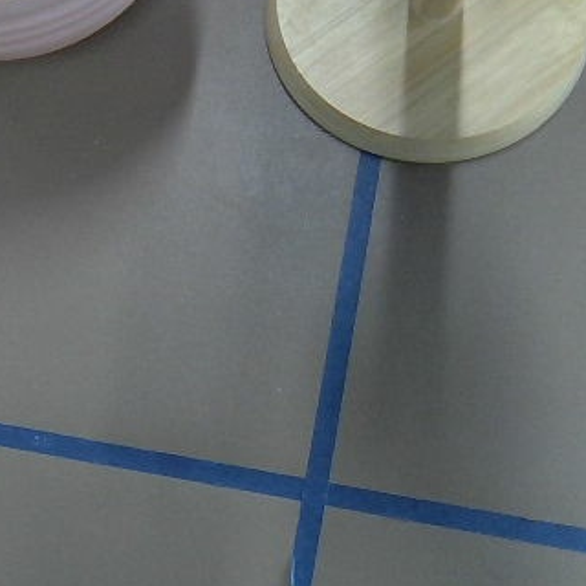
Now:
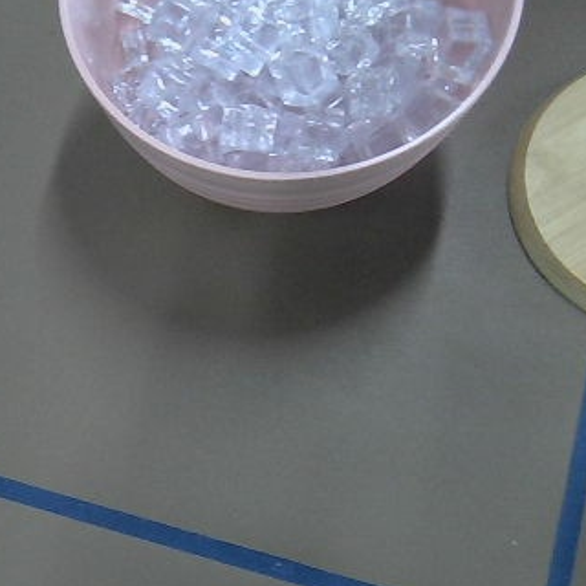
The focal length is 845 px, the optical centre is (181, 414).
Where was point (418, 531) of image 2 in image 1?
[181, 389]
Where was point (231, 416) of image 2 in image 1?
out of view
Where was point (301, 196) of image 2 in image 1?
[4, 32]
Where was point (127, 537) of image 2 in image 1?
out of view
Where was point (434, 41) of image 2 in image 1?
out of view
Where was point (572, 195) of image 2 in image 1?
[325, 19]
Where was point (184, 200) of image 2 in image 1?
out of view
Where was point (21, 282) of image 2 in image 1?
out of view
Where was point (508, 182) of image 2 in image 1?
[263, 14]
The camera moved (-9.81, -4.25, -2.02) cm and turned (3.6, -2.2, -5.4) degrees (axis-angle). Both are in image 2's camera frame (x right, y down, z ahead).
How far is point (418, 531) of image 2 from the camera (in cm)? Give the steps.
In image 1: (181, 389)
Lens distortion: small
Corrected for the turn = (181, 389) rotated by (-3.6, 2.2, 5.4) degrees = (213, 444)
Shift in x = 213 - 418 = -205 px
Pixels from centre = 213 - 181 = 32 px
Depth = (focal length · move right - pixels from centre · move ahead) / shift = (845 · (-9.81) - 32 · (-2.02)) / (-205) = (-8289.45 - (-64.64)) / (-205) = -8224.81 / (-205) = 40.1 cm
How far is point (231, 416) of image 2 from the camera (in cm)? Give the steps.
In image 1: out of view, so can't triangulate
Depth ≈ 42.1 cm
